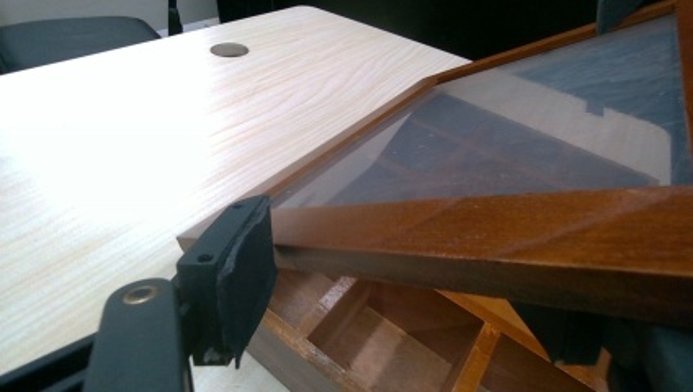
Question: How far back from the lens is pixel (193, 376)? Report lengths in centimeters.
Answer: The camera is 17.7 cm from pixel (193, 376).

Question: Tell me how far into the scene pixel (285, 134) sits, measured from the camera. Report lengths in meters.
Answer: 0.341 m, roughly.

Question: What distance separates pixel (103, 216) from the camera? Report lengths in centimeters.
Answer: Looks like 24.5 cm.

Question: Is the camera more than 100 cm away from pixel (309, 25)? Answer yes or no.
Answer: No

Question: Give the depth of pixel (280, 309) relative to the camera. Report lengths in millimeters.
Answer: It's 154 mm away.

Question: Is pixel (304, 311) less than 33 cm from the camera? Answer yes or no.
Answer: Yes

